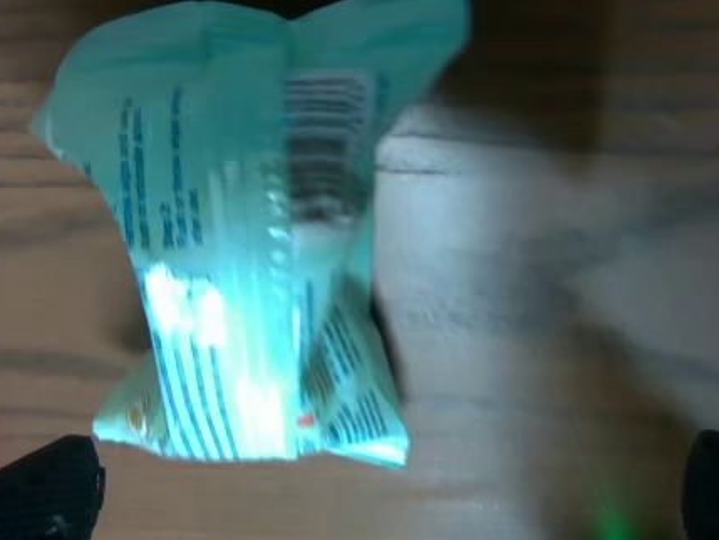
I'm trying to figure out if pixel (x=310, y=197) or pixel (x=193, y=487) is closer to the camera. Which?
1. pixel (x=310, y=197)
2. pixel (x=193, y=487)
=> 1
Please tell me the depth of pixel (x=232, y=49) as seen from the camera.
1. 0.08 m
2. 0.18 m
3. 0.36 m
4. 0.75 m
=> 1
Of pixel (x=139, y=36) and pixel (x=535, y=399), which lies nearer to the camera?
1. pixel (x=139, y=36)
2. pixel (x=535, y=399)
=> 1
